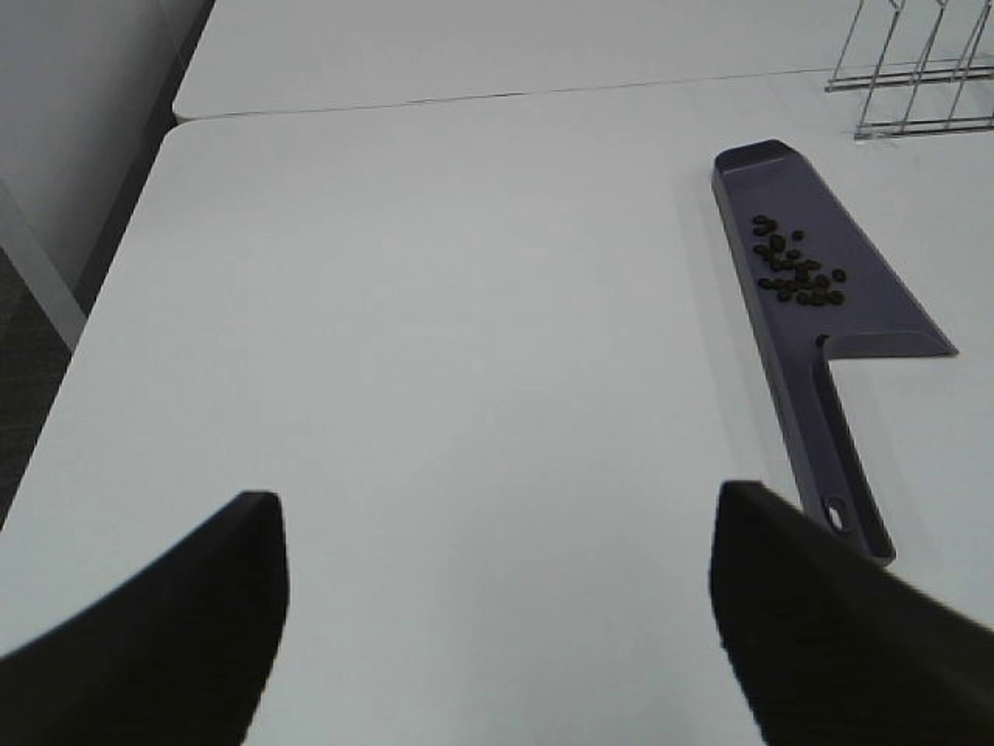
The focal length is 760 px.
The dustpan sits 427mm from the gripper's fingertips.
